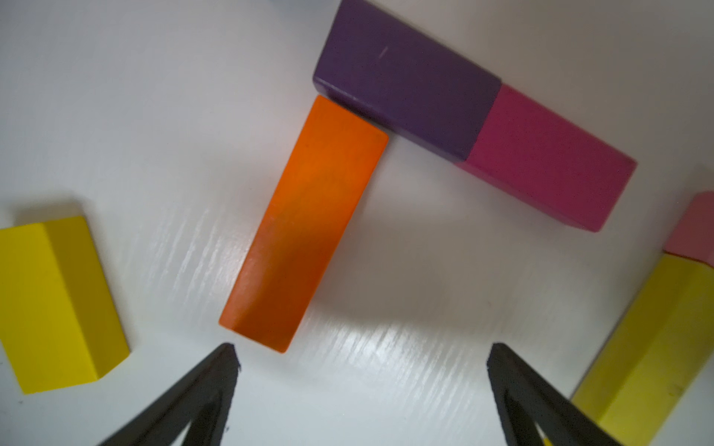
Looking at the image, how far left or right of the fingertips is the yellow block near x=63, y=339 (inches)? left by 4.4 in
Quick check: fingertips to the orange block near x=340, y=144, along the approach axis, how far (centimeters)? roughly 3.0 cm
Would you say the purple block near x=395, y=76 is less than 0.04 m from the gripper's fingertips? no
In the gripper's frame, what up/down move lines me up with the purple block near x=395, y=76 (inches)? up by 3.6 in
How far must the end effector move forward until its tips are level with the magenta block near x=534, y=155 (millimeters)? roughly 32 mm
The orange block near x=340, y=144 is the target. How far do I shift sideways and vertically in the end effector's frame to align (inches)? left by 0.3 in, up by 2.8 in
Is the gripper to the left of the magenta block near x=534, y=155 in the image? yes
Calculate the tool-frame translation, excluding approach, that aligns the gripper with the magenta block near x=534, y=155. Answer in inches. right by 2.6 in, up by 2.6 in
